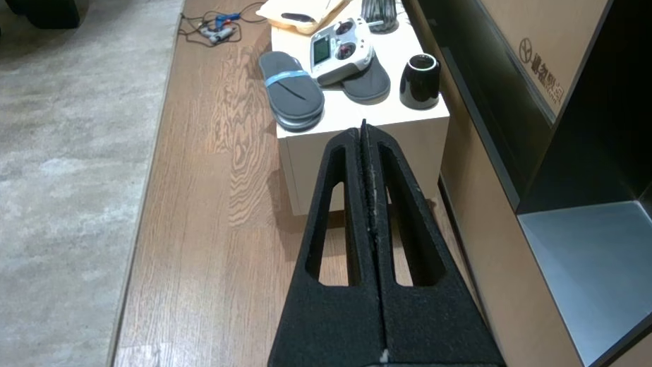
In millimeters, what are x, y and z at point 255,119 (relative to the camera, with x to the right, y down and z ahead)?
(-252, -224, 1564)

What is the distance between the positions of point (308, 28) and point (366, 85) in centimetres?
27.2

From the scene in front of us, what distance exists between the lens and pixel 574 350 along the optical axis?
712mm

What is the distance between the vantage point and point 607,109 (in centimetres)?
70.6

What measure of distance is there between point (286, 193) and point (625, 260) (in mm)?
864

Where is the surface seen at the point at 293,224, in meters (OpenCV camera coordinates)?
(-0.096, 0.112, 1.289)

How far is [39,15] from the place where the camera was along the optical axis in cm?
194.9

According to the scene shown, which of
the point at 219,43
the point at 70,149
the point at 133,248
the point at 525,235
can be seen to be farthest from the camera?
the point at 219,43

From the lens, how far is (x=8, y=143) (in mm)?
1560

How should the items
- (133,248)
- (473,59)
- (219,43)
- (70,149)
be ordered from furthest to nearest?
1. (219,43)
2. (70,149)
3. (133,248)
4. (473,59)

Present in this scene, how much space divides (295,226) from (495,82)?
65.7 centimetres

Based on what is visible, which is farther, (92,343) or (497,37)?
(92,343)

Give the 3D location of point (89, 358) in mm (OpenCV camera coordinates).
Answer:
(-561, 412, 1083)

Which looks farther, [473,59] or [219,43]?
[219,43]

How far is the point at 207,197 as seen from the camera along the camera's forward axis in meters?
1.369

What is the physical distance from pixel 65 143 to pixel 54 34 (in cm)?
74.7

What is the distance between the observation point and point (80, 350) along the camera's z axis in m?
1.097

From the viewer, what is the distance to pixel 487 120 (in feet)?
3.148

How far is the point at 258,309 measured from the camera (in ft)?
3.742

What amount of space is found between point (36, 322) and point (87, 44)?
1.256 meters

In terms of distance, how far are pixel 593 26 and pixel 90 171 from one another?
56.15 inches

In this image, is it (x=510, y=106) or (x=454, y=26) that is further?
(x=454, y=26)

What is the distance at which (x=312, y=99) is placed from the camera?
3.164 feet
